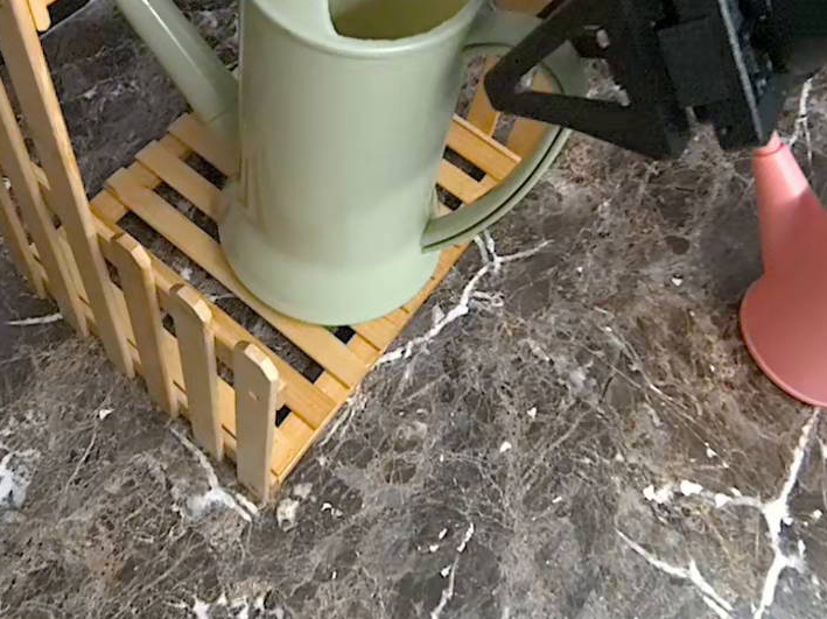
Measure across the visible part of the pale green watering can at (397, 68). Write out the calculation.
True span ~ 14.5 cm
Edge pixels: (235, 143), (517, 14)
Span in pixels = sqrt((517 - 235)**2 + (143 - 14)**2) = 310 px
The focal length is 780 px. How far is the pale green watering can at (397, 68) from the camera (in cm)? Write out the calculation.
Distance from the camera = focal length * true span / span in pixels = 780 * 14.5 / 310 = 36.5 cm
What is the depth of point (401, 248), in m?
0.433
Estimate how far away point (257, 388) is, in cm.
32.7
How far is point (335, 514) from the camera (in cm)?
44.7
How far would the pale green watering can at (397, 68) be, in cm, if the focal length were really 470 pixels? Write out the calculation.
Distance from the camera = focal length * true span / span in pixels = 470 * 14.5 / 310 = 22.0 cm
